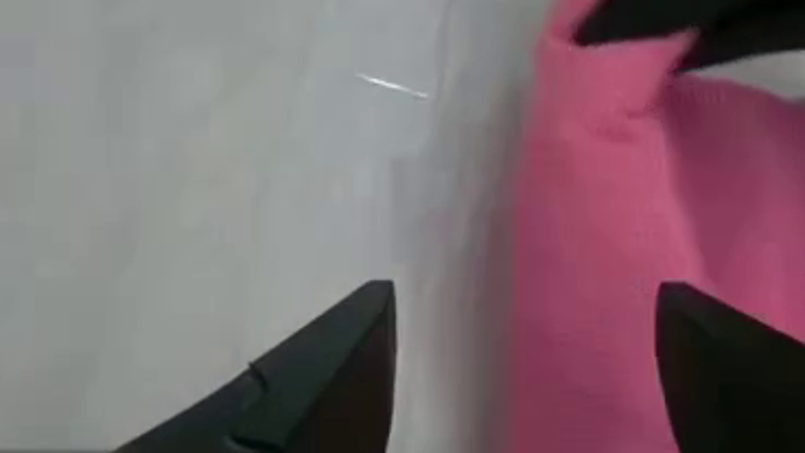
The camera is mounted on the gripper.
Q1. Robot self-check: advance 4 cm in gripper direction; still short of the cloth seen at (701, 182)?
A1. Yep.

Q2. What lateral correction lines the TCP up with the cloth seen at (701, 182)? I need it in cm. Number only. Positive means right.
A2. +5.9

